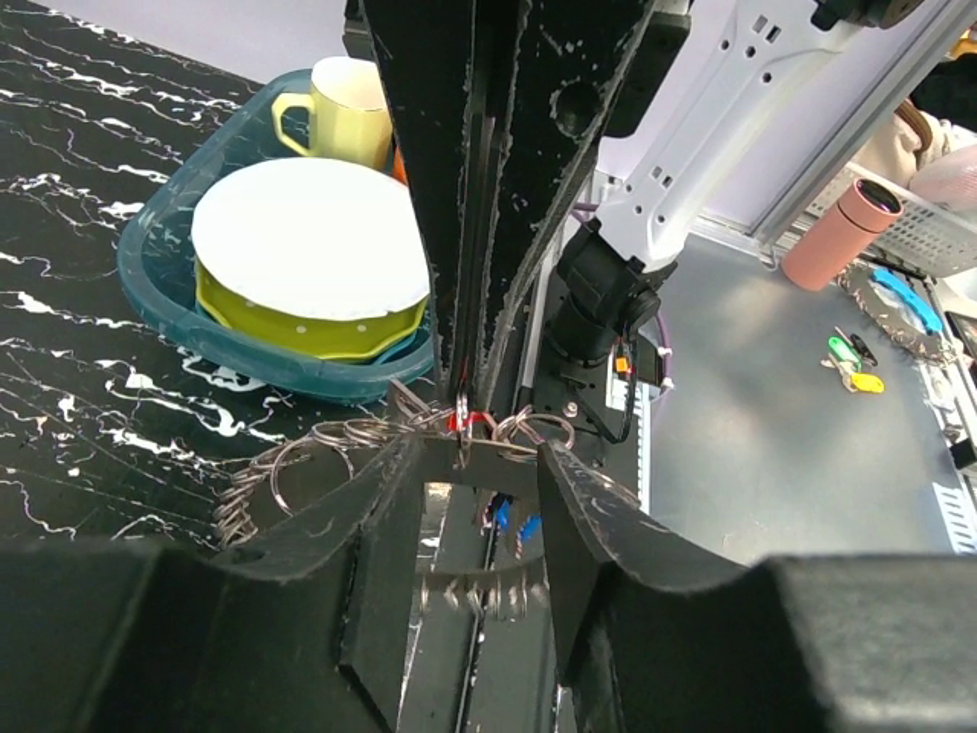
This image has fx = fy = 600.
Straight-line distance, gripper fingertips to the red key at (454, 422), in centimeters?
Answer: 1.0
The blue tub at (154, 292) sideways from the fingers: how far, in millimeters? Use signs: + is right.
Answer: -230
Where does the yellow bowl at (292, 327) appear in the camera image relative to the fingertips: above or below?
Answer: above
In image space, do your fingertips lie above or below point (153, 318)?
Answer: below
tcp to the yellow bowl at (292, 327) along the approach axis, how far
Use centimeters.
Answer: 23.1
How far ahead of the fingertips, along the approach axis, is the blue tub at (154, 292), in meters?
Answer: 0.221
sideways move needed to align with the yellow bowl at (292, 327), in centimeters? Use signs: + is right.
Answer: -14.8
